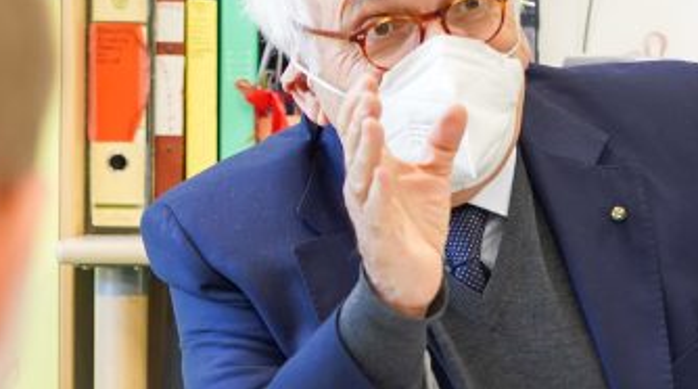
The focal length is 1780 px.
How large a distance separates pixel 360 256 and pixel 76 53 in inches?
51.5

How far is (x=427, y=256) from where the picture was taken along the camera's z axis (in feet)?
4.26

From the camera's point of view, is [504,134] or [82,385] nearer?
[504,134]

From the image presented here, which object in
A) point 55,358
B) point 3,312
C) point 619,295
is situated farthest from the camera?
point 55,358

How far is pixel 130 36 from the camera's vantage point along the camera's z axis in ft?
8.81

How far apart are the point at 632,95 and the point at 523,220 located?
0.58 feet

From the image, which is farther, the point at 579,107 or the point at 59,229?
the point at 59,229

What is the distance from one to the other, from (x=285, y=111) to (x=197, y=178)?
1.12 metres

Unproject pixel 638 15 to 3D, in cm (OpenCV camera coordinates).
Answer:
(49, -30, 303)

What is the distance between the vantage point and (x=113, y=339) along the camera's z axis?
2489 mm

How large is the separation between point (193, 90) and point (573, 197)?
1268 millimetres

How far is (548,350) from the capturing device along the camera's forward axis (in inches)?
58.3

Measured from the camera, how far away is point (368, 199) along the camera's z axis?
4.38 feet

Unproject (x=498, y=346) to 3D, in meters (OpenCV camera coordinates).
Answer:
(0.12, 0.13, 1.48)

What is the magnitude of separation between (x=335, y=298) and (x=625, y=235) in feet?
0.84

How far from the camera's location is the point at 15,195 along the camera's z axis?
0.50 meters

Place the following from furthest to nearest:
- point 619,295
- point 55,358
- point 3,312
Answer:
point 55,358, point 619,295, point 3,312

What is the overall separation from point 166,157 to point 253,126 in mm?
143

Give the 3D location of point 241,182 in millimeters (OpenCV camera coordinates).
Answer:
(-95, -10, 1560)

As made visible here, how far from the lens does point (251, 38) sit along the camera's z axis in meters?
2.72

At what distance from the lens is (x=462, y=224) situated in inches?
60.9

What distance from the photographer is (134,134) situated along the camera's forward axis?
2698 mm
